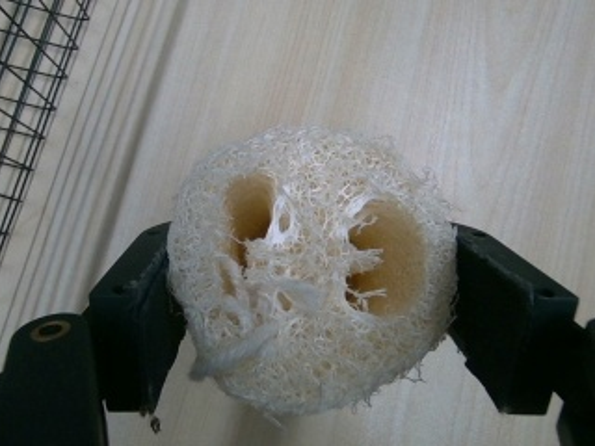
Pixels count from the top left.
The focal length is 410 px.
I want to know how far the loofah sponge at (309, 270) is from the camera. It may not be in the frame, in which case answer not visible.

It's about 0.079 m away.

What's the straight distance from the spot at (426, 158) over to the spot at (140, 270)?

My estimate is 0.133 m.

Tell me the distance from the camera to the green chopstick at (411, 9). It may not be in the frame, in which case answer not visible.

not visible

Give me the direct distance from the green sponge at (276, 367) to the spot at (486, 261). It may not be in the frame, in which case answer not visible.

not visible

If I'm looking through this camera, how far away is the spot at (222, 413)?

It's 0.151 m away.

